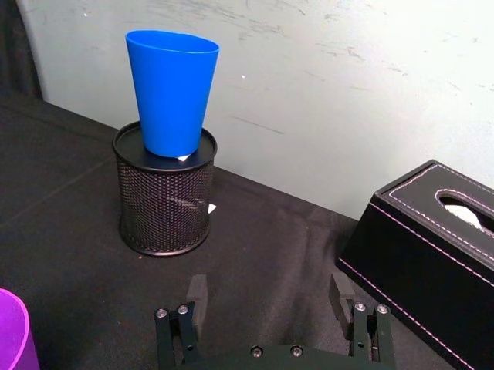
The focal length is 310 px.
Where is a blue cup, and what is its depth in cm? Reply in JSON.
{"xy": [172, 65], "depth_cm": 18.7}
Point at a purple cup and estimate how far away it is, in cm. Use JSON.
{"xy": [12, 307], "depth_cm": 14.6}
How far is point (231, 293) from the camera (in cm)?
25.7
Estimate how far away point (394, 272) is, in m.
0.253
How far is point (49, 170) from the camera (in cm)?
34.1
